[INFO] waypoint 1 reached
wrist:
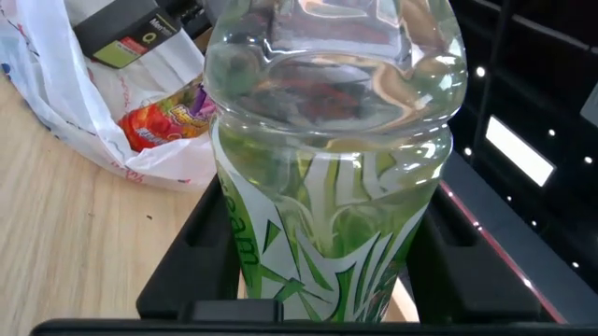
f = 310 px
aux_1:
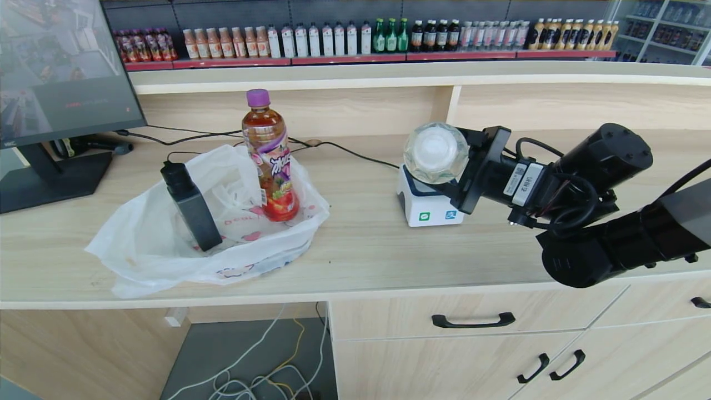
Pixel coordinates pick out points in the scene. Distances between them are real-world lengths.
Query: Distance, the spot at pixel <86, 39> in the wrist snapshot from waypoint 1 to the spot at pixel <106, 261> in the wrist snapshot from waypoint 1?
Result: That's roughly 25.5 cm.
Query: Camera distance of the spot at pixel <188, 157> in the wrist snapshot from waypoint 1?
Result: I'd say 28.9 cm.
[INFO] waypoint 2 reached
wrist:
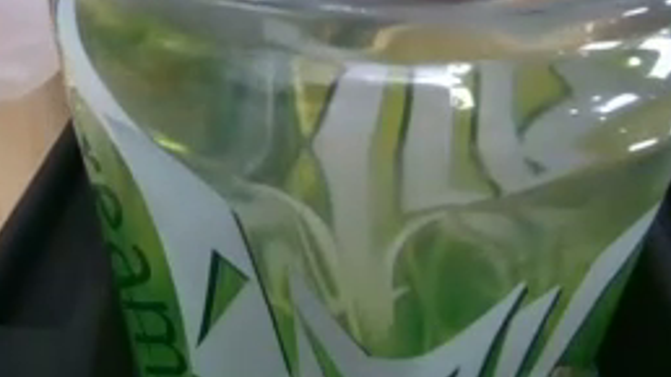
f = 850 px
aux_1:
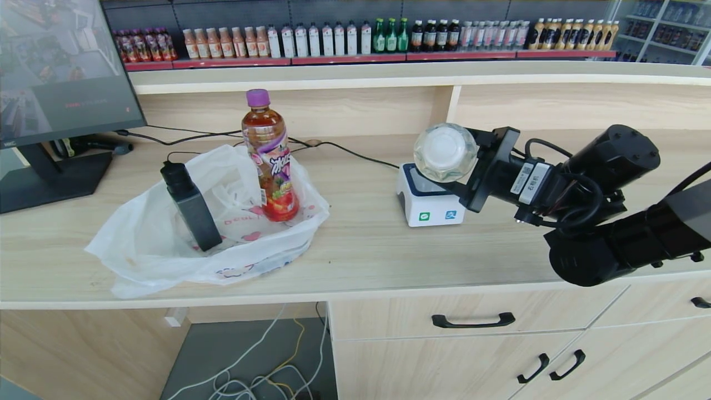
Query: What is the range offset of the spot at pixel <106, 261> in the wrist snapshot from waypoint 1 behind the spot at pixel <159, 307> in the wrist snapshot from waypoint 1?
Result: Roughly 14.9 cm farther from the camera.
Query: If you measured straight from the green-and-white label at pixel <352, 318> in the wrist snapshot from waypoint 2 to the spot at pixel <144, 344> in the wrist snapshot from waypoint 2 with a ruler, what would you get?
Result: Best guess: 2.4 cm.
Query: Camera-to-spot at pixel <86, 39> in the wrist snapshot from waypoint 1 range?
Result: Roughly 32.7 cm from the viewpoint.
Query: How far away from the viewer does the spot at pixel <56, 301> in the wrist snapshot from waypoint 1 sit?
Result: 16.7 cm from the camera.
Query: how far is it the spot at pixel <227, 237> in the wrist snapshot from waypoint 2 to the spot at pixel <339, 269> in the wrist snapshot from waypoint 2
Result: roughly 1.0 cm
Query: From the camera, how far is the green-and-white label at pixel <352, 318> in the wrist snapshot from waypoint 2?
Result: Close to 7.8 cm.
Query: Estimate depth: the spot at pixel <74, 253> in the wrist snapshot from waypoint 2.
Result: Its depth is about 9.0 cm.
